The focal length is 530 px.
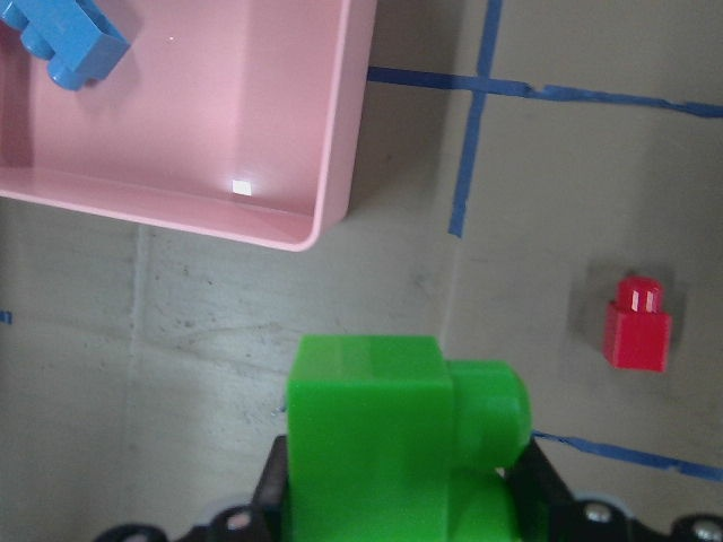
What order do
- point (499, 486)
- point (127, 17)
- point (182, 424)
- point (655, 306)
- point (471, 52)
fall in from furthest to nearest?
point (182, 424) > point (127, 17) > point (471, 52) > point (655, 306) > point (499, 486)

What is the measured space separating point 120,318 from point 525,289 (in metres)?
0.330

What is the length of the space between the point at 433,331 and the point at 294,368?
0.907 ft

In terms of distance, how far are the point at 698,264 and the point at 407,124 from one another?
0.218 metres

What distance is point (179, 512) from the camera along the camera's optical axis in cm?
46.1

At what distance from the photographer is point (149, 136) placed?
1.349ft

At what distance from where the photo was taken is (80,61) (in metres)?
0.376

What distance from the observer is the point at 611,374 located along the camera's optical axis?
1.216 feet

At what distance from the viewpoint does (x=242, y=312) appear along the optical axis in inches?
16.57

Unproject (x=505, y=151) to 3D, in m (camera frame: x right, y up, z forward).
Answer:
(0.098, 0.082, 0.363)

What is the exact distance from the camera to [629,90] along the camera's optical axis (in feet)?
1.121

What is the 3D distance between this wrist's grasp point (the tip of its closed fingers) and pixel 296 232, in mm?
196

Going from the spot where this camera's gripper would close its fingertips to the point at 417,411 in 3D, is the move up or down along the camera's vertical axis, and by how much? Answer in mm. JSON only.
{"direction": "up", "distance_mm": 26}

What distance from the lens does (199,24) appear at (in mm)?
389

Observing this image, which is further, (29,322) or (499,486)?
(29,322)

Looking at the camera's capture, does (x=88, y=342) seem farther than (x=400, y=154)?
Yes

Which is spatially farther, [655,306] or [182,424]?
[182,424]

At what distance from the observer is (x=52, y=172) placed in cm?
43.2

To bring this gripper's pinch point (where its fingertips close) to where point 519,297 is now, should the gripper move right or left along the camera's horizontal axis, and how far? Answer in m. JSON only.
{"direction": "right", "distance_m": 0.099}

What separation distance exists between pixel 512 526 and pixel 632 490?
1.009ft

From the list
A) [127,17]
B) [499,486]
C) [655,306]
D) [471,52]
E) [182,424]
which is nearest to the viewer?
[499,486]

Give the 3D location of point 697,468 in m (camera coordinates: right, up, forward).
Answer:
(0.235, -0.139, 0.368)

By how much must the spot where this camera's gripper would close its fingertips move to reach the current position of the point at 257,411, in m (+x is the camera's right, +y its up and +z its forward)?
(-0.099, -0.058, 0.271)

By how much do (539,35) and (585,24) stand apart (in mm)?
29

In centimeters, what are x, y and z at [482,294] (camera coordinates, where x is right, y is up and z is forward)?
(8.6, -1.7, 38.0)

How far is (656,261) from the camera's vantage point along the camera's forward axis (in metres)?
0.354

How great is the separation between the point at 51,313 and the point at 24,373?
0.220 feet
